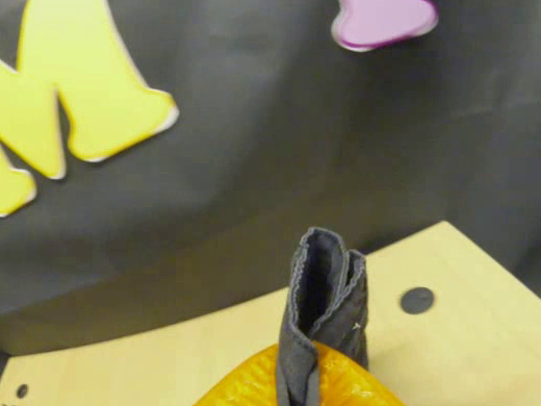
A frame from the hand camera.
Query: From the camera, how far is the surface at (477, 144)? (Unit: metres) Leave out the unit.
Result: 0.489
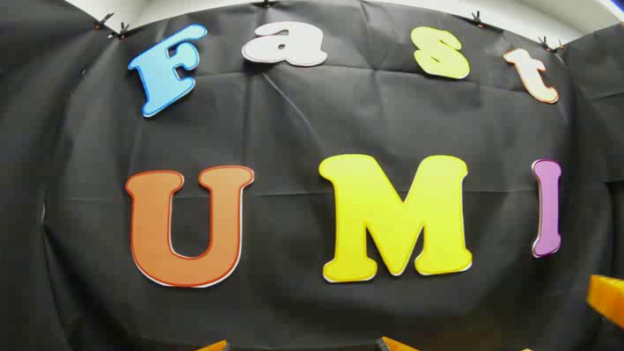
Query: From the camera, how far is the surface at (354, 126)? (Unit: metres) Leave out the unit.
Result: 0.560
